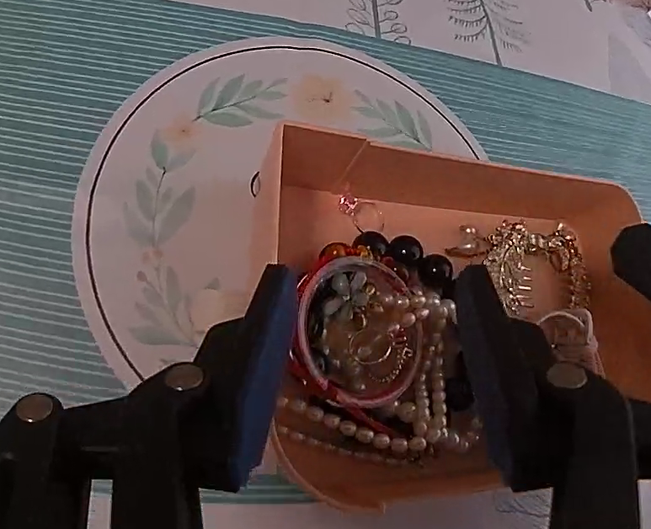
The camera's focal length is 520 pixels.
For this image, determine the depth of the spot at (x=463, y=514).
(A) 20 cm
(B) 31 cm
A
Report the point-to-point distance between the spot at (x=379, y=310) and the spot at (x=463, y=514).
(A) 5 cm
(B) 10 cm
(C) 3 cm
B
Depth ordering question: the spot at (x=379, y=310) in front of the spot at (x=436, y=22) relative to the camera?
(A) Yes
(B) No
A
